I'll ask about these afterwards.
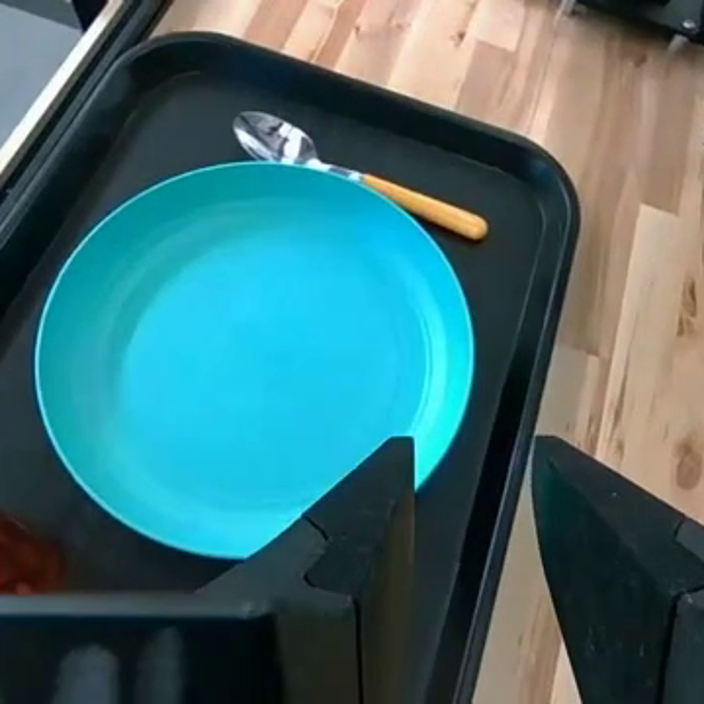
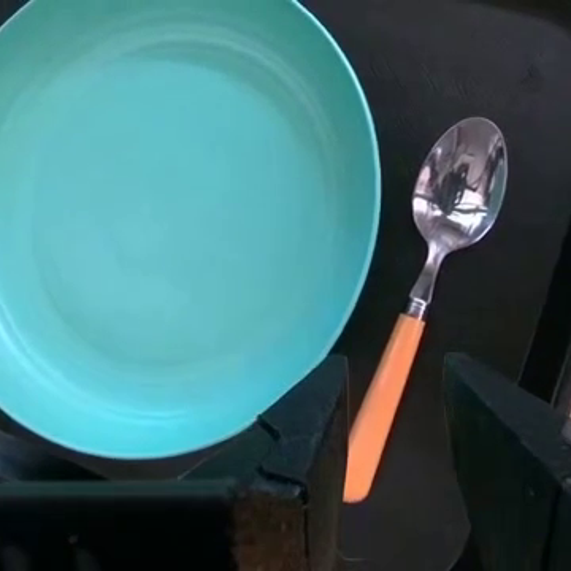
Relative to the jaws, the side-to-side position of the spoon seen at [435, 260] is 3.1 cm right.
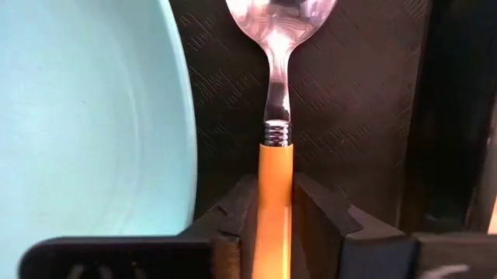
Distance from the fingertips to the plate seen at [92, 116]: 8.3 cm.
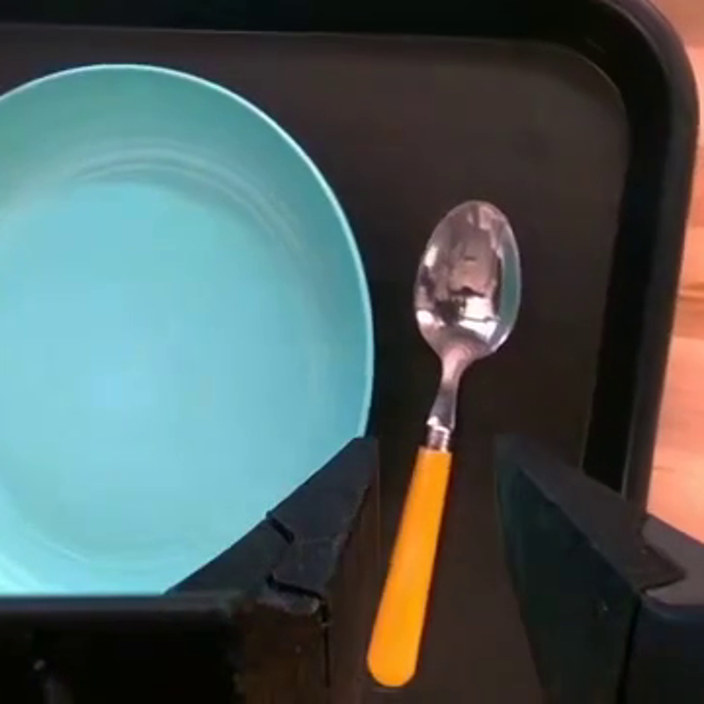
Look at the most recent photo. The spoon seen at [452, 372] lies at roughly 26.0 cm from the camera.
